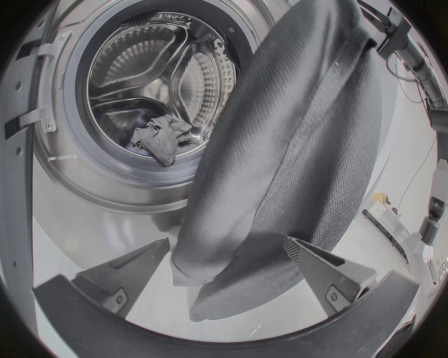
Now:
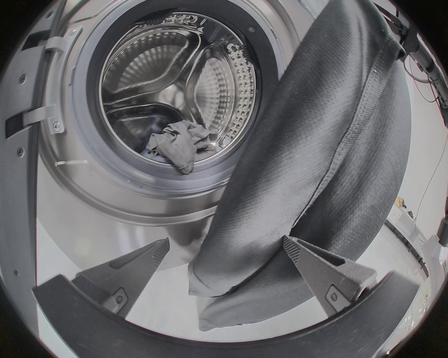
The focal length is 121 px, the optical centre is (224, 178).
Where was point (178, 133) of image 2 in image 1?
[160, 127]
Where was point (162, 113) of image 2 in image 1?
[147, 107]
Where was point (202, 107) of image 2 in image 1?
[187, 100]
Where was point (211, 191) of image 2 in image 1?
[191, 181]
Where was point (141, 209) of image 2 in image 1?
[125, 199]
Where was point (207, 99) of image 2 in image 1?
[192, 93]
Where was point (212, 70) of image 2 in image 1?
[198, 64]
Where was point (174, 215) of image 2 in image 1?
[157, 204]
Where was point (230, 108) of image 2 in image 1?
[215, 102]
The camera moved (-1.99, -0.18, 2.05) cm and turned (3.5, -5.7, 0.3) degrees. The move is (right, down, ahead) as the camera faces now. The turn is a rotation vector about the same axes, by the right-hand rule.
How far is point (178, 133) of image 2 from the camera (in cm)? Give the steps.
Same point in image 1: (160, 127)
Lens distortion: too large to triangulate
Depth ~ 22.7 cm
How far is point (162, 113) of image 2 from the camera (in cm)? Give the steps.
Same point in image 1: (147, 107)
Lens distortion: too large to triangulate
Depth ~ 35.1 cm
